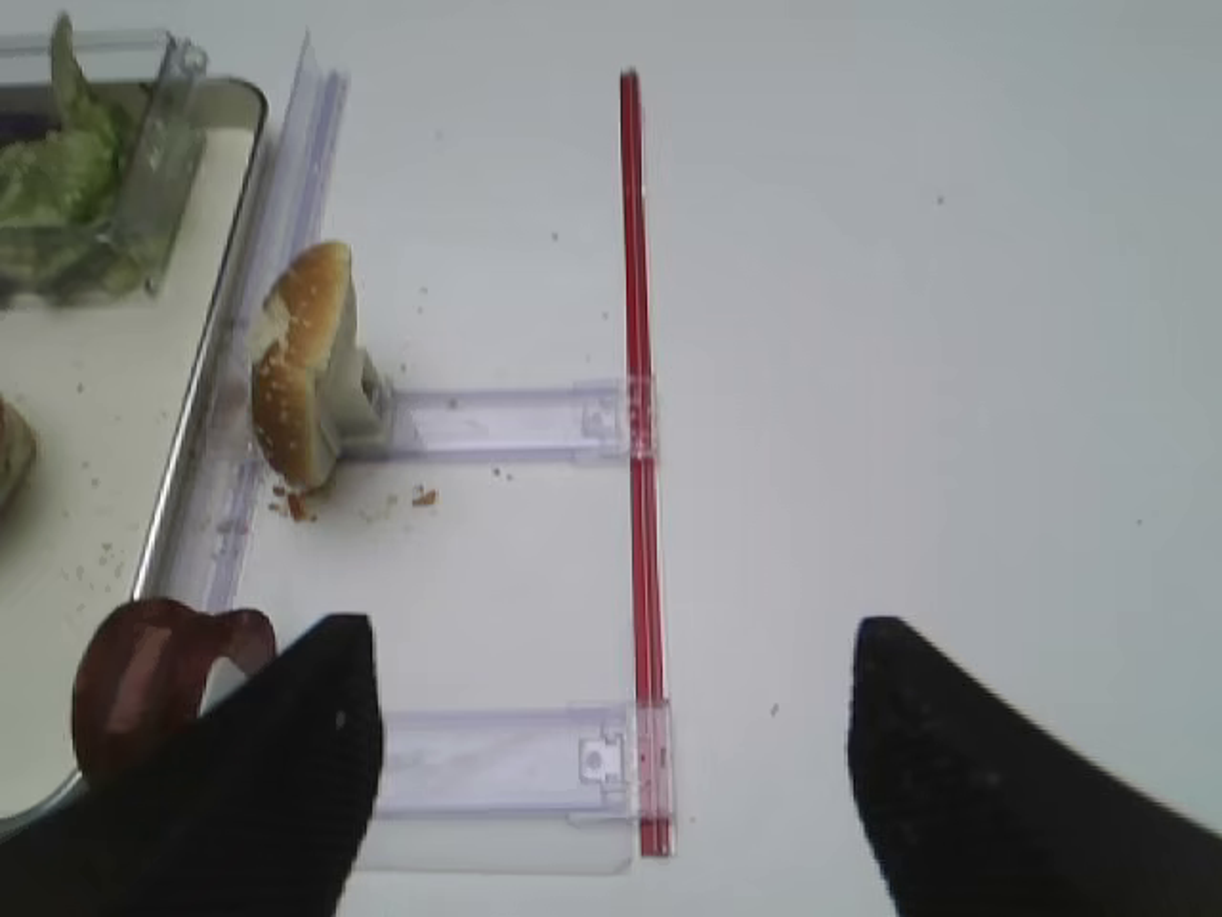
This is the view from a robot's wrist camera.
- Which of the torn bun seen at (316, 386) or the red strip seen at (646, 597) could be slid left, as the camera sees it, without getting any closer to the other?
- The torn bun.
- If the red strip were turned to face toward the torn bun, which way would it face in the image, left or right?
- Left.
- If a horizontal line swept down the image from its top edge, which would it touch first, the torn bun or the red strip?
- The torn bun.
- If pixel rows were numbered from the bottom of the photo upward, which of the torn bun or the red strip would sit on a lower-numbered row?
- The red strip.
